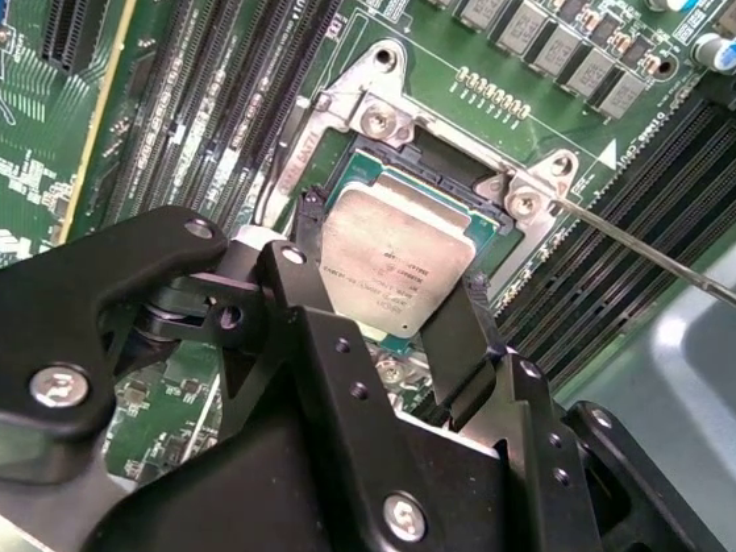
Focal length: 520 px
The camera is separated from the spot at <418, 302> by 15.6 centimetres.
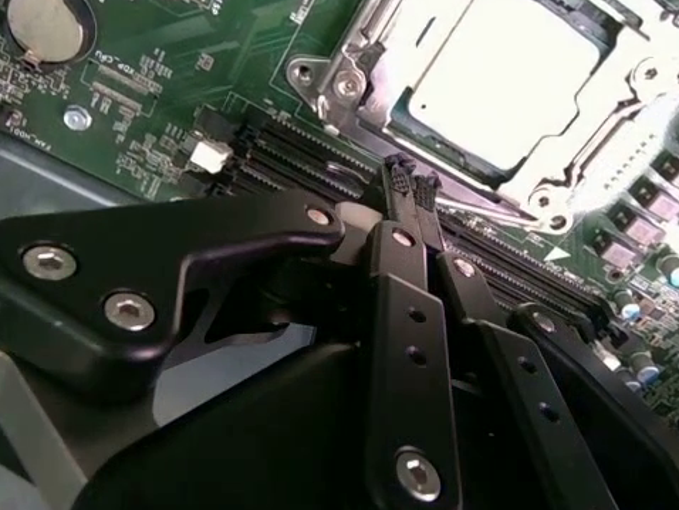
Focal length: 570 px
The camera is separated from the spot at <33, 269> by 7.2 centimetres.
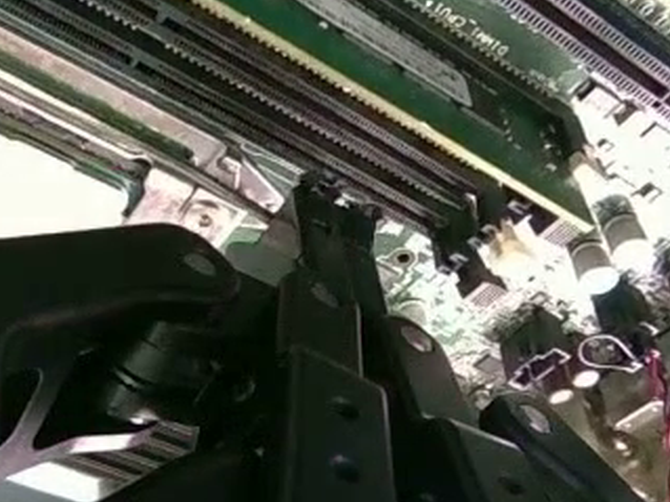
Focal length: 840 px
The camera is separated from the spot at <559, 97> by 16.1 centimetres.
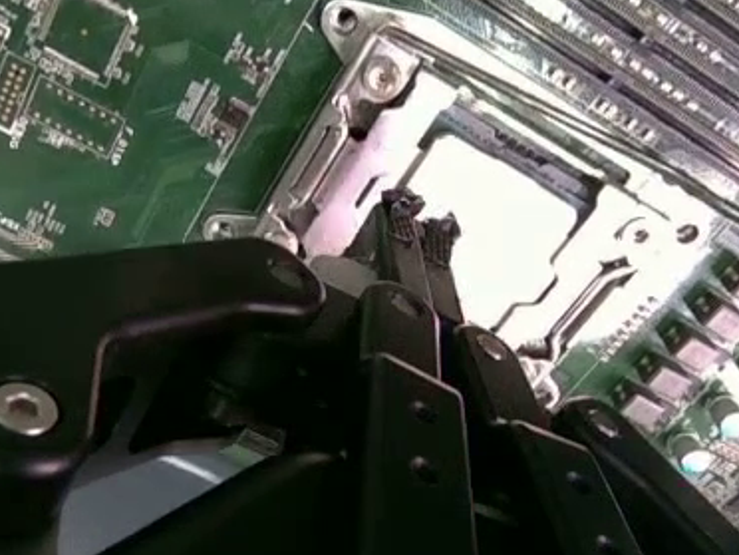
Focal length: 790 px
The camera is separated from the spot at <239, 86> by 16.9 centimetres.
